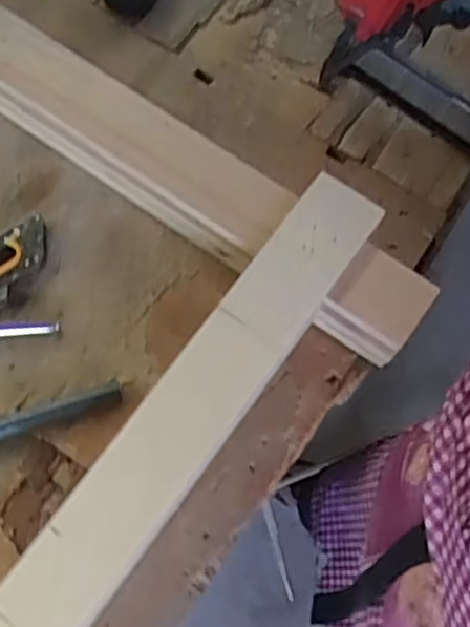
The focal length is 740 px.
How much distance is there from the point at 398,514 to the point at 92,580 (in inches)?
10.01

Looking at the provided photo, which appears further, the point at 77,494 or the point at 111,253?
the point at 111,253

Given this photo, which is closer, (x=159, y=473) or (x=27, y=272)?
(x=159, y=473)

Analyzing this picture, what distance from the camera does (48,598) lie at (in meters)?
0.578

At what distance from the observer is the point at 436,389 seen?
149.4 cm

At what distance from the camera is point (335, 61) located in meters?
0.844

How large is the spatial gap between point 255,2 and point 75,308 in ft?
1.518

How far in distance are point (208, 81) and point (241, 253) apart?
0.267 m

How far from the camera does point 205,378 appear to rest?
25.17 inches

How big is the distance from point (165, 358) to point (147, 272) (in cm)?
9.8

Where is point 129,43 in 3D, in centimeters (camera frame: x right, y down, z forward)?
(-12.5, -31.7, 87.8)

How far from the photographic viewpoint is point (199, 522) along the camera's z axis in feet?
2.249

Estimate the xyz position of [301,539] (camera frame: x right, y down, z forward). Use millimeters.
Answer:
(116, 396, 1284)

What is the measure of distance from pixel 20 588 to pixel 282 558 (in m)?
0.825

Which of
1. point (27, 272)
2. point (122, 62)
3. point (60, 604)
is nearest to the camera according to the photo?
point (60, 604)

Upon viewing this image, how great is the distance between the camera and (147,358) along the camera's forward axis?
744mm

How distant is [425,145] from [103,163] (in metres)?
0.359

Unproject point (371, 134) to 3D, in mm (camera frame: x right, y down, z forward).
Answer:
(154, -202, 859)

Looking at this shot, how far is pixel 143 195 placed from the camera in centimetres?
75.7

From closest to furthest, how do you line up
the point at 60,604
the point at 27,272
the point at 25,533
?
1. the point at 60,604
2. the point at 25,533
3. the point at 27,272

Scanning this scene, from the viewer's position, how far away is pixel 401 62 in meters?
0.852

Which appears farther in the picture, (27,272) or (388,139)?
(388,139)

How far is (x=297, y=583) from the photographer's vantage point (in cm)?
129.1
